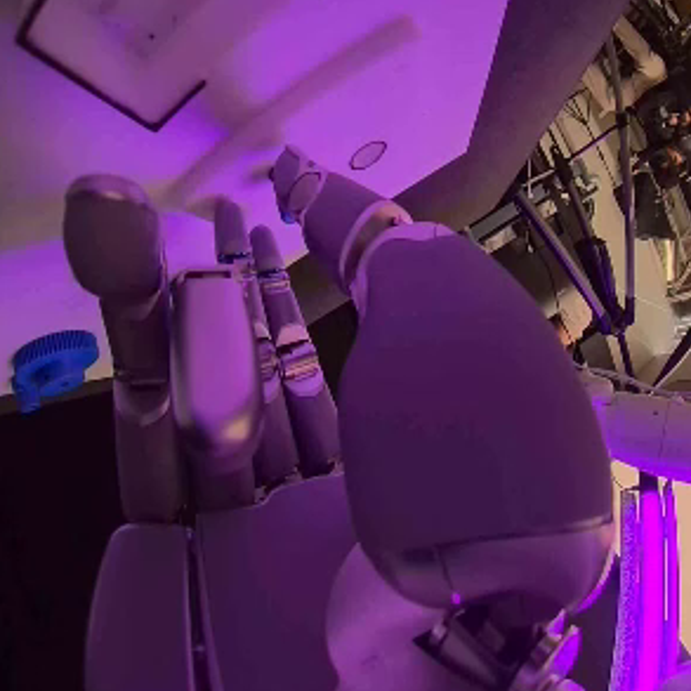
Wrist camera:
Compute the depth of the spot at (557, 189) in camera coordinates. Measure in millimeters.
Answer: I'd estimate 667 millimeters.
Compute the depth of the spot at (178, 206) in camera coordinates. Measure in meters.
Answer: Approximately 0.121 meters.
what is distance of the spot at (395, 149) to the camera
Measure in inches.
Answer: The camera is 6.8 inches from the spot at (395, 149).
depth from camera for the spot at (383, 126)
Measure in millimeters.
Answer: Its depth is about 143 millimeters.
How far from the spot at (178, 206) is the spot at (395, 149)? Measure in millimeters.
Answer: About 124 millimeters.
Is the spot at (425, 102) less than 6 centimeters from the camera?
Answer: no
